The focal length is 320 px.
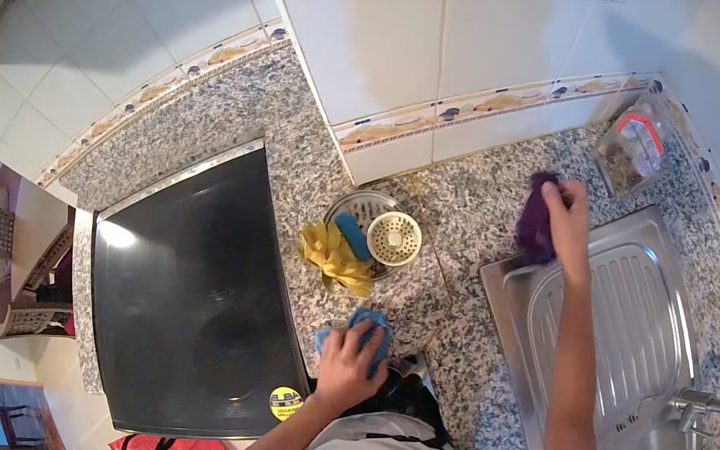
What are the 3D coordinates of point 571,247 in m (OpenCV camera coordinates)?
(0.257, 0.027, 0.322)

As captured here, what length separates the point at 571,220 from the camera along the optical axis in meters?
0.332

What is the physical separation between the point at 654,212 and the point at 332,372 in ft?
2.263

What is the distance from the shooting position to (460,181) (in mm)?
532

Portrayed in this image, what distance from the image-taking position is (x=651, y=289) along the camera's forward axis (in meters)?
0.404

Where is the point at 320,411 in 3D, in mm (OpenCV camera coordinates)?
(-61, 260, 384)

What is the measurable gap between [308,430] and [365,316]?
0.197m

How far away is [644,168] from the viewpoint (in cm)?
38.0

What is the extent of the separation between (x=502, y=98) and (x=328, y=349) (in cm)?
44.8

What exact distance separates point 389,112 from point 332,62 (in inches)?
4.64

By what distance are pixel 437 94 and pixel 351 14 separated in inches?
6.73

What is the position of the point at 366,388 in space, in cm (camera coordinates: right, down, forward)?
(0.4, 23.4, 41.1)

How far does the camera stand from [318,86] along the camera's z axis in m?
0.323

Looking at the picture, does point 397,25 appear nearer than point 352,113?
Yes

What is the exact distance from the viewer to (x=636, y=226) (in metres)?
0.445

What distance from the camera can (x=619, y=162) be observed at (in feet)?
1.400

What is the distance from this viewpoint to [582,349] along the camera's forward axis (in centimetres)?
29.6

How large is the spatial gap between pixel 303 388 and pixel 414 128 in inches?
18.24

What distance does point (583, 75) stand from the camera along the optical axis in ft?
1.205
